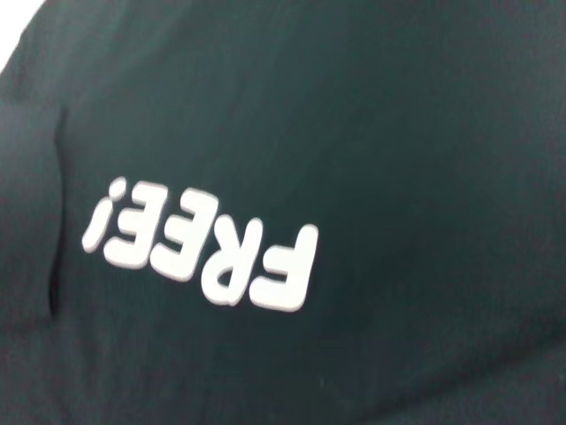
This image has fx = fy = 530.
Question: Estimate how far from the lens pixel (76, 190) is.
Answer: Pixel (76, 190) sits about 15.3 in away.

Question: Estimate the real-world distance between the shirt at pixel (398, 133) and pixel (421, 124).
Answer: Close to 0.5 in.

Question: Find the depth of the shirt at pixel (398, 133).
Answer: 11.8 in, roughly.

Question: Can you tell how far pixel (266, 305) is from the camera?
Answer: 11.7 in from the camera.

